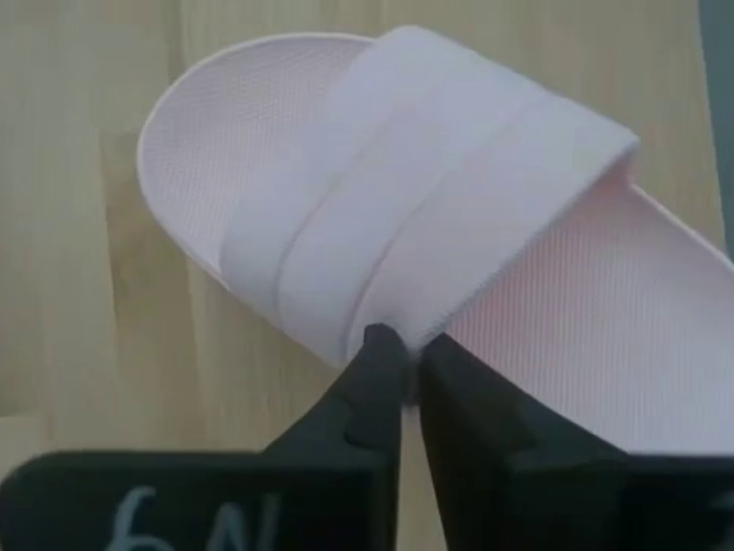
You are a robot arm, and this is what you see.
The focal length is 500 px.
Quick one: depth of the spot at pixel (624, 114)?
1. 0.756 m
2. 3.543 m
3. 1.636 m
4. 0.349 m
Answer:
4
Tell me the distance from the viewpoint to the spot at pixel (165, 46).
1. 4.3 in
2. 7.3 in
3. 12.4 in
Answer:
3
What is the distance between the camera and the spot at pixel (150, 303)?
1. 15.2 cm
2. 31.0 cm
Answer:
2
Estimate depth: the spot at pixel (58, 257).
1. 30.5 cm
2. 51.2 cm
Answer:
1
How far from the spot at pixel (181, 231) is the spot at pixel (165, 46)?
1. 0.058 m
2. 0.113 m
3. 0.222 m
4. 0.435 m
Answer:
3
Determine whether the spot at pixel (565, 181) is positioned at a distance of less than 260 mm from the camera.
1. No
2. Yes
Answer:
2
